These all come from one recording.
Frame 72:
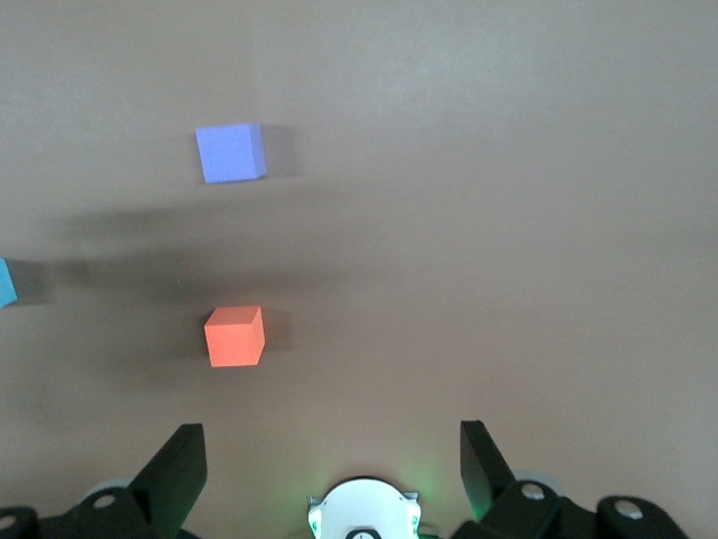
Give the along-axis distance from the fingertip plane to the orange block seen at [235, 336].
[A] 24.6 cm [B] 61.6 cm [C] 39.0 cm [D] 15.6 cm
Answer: [C]
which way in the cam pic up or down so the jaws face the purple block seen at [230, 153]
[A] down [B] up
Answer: [B]
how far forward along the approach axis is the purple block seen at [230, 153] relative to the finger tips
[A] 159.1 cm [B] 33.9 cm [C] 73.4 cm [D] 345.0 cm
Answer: [B]
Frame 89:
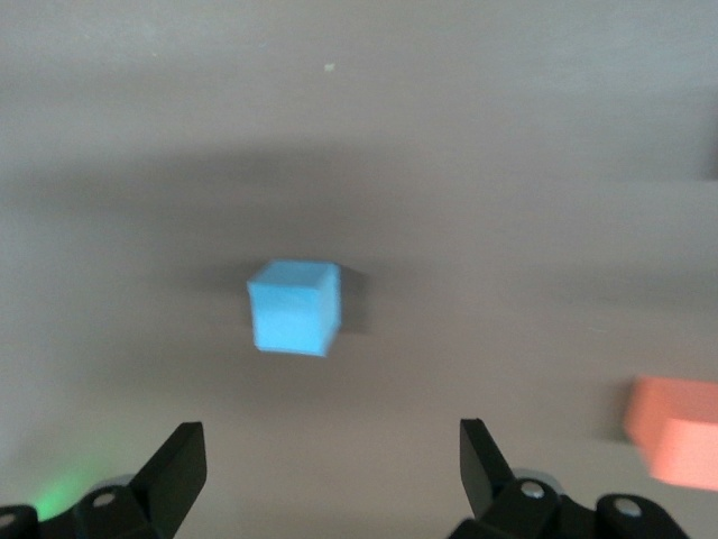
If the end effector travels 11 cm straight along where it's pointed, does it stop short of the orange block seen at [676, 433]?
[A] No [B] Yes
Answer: [B]
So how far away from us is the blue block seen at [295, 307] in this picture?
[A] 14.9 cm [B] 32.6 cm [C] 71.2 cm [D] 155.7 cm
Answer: [B]
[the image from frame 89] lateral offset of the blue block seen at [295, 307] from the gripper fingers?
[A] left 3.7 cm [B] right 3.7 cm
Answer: [A]
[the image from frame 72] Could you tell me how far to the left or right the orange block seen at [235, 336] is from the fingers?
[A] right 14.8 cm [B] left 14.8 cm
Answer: [B]
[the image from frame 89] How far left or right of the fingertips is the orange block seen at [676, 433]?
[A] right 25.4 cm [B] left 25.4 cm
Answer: [A]
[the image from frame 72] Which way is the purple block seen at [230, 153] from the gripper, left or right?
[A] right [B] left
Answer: [B]
